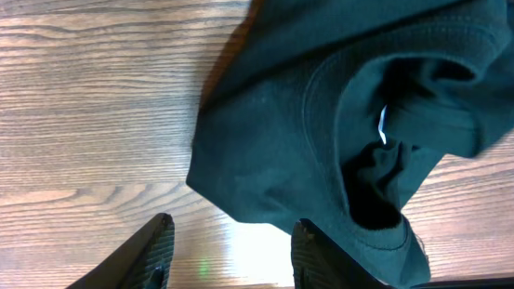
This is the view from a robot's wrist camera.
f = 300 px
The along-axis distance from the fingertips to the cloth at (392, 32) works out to 125 millimeters.
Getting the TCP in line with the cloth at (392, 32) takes 100 millimeters right and 40 millimeters up.
